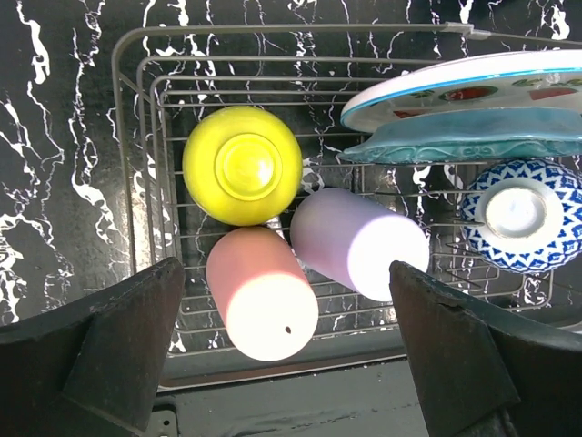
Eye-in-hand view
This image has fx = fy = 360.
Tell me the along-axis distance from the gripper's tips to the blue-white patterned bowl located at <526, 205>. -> 13.0cm
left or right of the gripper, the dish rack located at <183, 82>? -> left
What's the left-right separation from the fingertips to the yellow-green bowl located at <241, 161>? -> left by 3.9cm
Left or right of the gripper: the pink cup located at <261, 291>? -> left
